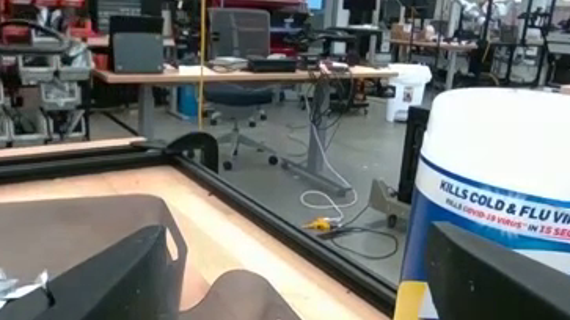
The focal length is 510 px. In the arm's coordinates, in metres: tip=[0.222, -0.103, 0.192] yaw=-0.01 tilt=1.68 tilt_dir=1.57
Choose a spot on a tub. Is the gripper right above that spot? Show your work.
Tub: pixel (539, 231)
Where the gripper would land: below the image
Error right in the image ≈ 0.116 m
Error up in the image ≈ 0.099 m
Image right, in the arm's axes = (cos(yaw), sin(yaw)) = (cos(-0.01), sin(-0.01)) = (1.000, -0.010)
Image up, in the arm's axes = (-sin(yaw), cos(yaw)) = (0.010, 1.000)
Move = error right × image right + error up × image up = 0.116 × (1.000, -0.010) + 0.099 × (0.010, 1.000) = (0.117, 0.098) m
New position = tip + move = (0.222, -0.103) + (0.117, 0.098) = (0.339, -0.005) m
Length of the move = √(0.117² + 0.098²) = 0.153 m
Lined up (within 0.02 m)? 0.153 ≥ 0.02, so no
